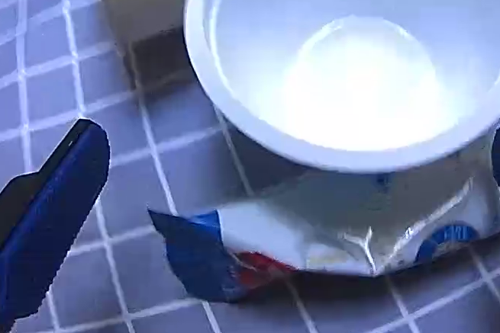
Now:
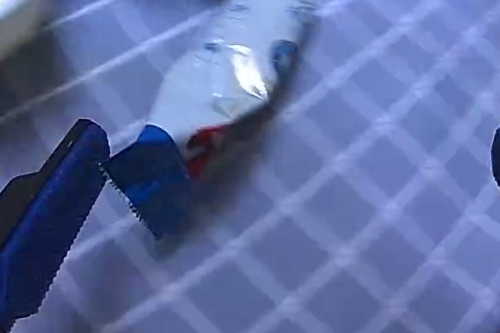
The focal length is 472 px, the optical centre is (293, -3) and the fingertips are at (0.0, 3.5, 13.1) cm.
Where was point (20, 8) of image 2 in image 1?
[490, 129]
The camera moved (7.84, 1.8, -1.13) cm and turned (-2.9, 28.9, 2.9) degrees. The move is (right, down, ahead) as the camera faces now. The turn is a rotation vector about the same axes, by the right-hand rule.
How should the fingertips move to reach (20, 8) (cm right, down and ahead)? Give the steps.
Match in image 1: (490, 129)
Lens distortion: too large to triangulate
Depth ≈ 13.2 cm
Right of the camera ≈ -8.7 cm
Down from the camera ≈ 0.4 cm
From the fingertips = (right, down, depth) − fingertips = (-8.7, 0.4, 13.2) − (0.0, 3.5, 13.1) = (-8.7, -3.1, 0.1) cm
Is that point where the fingertips would close? no
